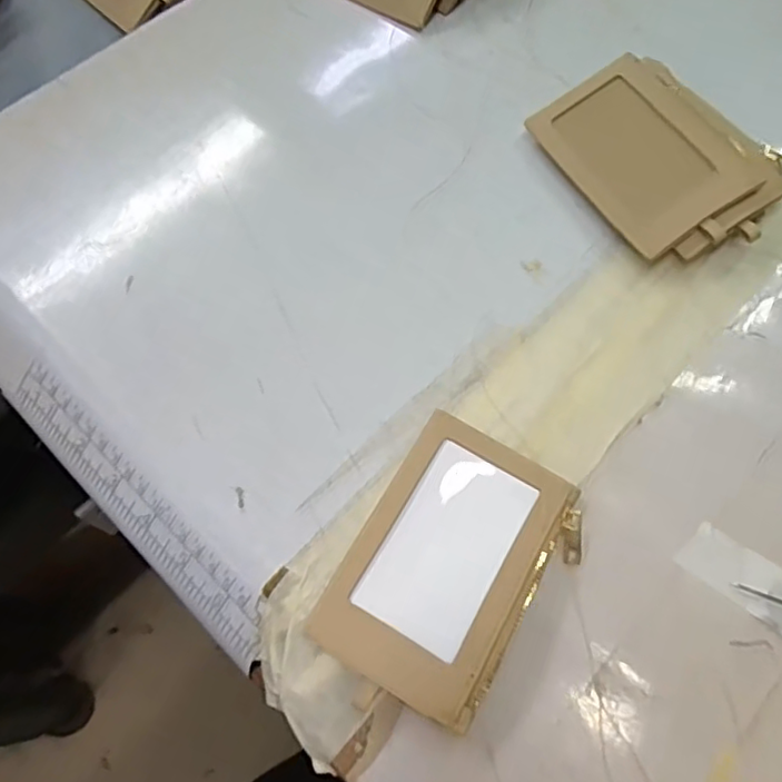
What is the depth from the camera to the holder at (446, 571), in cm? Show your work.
Edge pixels: (525, 458), (382, 689)
True size across the line of sight ≈ 11.6 cm
Size in the image = √((525 - 382)² + (689 - 458)²) = 272 px
Focal length ≈ 670 px
Distance = focal length × true size / size in the image = 670 × 11.6 / 272 = 28.6 cm
